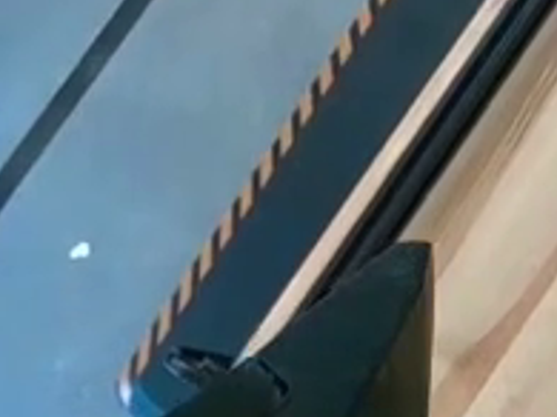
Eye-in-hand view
Verify: point (269, 75) has smaller depth from the camera than point (438, 264). Answer yes or no.
no
Give an estimate of the distance between point (278, 24) and point (449, 232).
I get 1.34 metres.
Distance of point (149, 41) relative to point (381, 361)?
Close to 1.97 metres.
what is distance of point (278, 24) to the camera
It's 1.82 metres away.
What distance is point (64, 52) from the camera at?
Maybe 2.12 metres.
Tell me how far it is between point (438, 264) and point (269, 75).
1.29 metres
